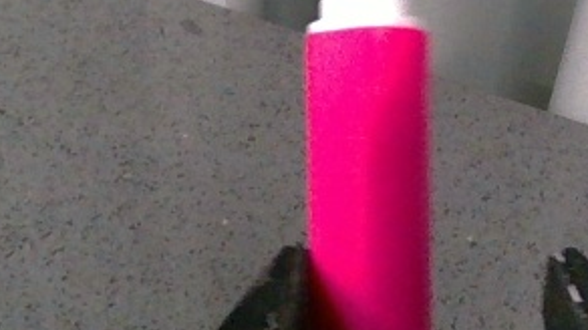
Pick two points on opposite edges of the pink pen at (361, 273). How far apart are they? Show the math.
Actual span ≈ 1.4 cm
Opposite edges: (311, 274), (429, 273)
Apparent span = sqrt((429 - 311)^2 + (274 - 273)^2) = 118 px
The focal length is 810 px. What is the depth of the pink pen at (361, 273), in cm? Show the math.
Depth = focal length * actual span / apparent span = 810 * 1.4 / 118 = 9.6 cm
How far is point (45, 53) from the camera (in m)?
0.399
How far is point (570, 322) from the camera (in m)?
0.085
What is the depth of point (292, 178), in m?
0.338
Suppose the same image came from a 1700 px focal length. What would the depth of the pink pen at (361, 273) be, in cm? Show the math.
Depth = focal length * actual span / apparent span = 1700 * 1.4 / 118 = 20.2 cm
